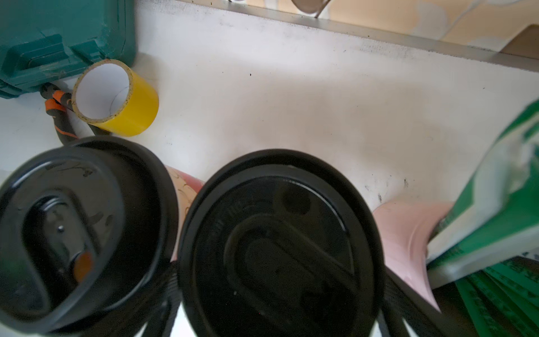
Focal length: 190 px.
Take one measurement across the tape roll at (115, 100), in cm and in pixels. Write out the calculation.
True size ≈ 8.3 cm
Edges: (96, 125), (135, 73)
Size in pixels = √((135 − 96)² + (125 − 73)²) = 65 px
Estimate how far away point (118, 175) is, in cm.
8.2
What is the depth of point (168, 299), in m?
0.086
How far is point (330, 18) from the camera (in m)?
0.308
